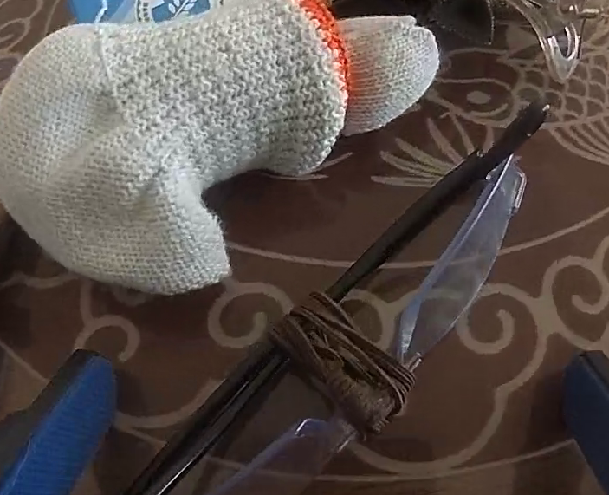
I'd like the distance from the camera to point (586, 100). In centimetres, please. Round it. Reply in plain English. In this image, the depth of point (586, 100) is roughly 14 cm.
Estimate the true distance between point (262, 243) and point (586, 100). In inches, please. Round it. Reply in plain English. The real-world distance between point (262, 243) and point (586, 100) is approximately 4 in.
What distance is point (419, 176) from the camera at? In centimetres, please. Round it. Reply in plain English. The depth of point (419, 176) is 14 cm.
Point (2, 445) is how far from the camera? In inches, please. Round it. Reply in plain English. Point (2, 445) has a depth from the camera of 3 in.
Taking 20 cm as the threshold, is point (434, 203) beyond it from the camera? No.
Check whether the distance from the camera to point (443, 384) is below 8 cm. No.
